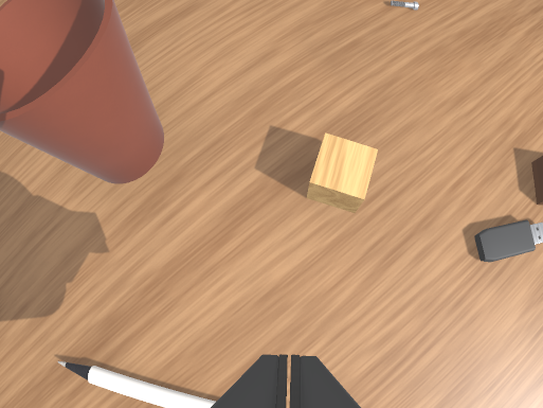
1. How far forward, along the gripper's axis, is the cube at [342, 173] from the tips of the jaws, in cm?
10.8 centimeters
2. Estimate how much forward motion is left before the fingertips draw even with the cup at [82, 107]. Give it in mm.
57 millimeters
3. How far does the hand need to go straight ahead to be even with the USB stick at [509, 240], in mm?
109 millimeters
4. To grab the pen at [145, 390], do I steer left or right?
left
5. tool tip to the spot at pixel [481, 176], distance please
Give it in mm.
179 millimeters
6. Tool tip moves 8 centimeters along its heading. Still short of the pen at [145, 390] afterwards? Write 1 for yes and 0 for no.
0
